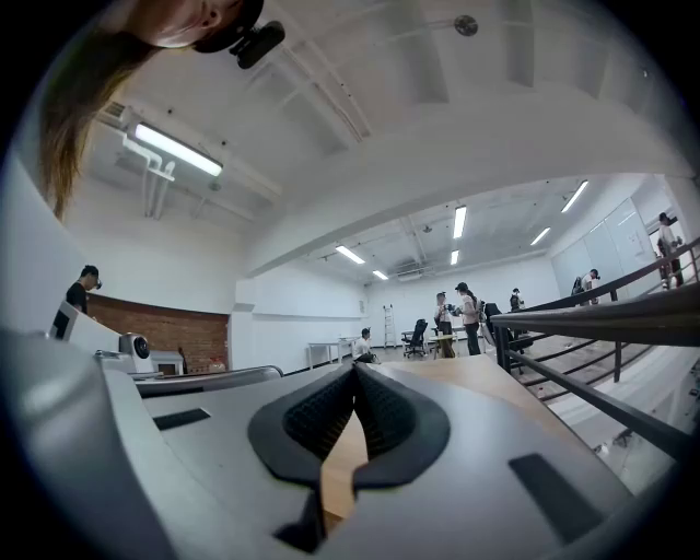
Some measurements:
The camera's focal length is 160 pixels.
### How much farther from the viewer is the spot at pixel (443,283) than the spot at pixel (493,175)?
4.67 metres.

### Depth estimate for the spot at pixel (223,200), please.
2.41 metres.

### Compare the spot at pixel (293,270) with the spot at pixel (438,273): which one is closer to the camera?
The spot at pixel (293,270).

